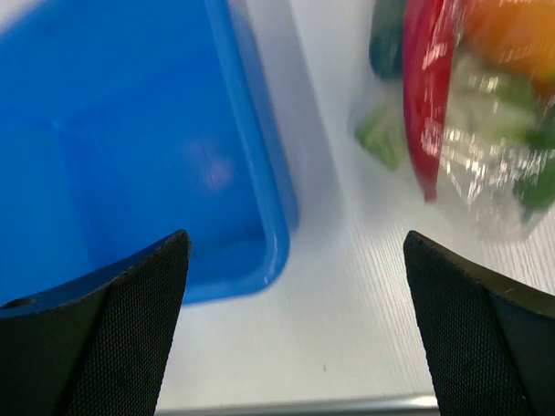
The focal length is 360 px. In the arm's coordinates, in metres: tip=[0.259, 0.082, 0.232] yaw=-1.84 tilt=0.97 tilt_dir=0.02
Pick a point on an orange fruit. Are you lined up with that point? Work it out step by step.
Orange fruit: at (532, 38)
Where the gripper would land if it went straight down: (381, 242)
Offset right in the picture ≈ 0.118 m
Offset up in the picture ≈ 0.146 m
Picture right, in the arm's axes = (cos(yaw), sin(yaw)) = (cos(-1.84), sin(-1.84)) = (-0.266, -0.964)
Picture up, in the arm's axes = (-sin(yaw), cos(yaw)) = (0.964, -0.266)
Move = offset right × picture right + offset up × picture up = 0.118 × (-0.266, -0.964) + 0.146 × (0.964, -0.266) = (0.109, -0.153) m
Target = tip + move = (0.259, 0.082) + (0.109, -0.153) = (0.368, -0.071) m
Distance to move = √(0.109² + (-0.153)²) = 0.188 m
Lined up (within 0.02 m)? 0.188 ≥ 0.02, so no
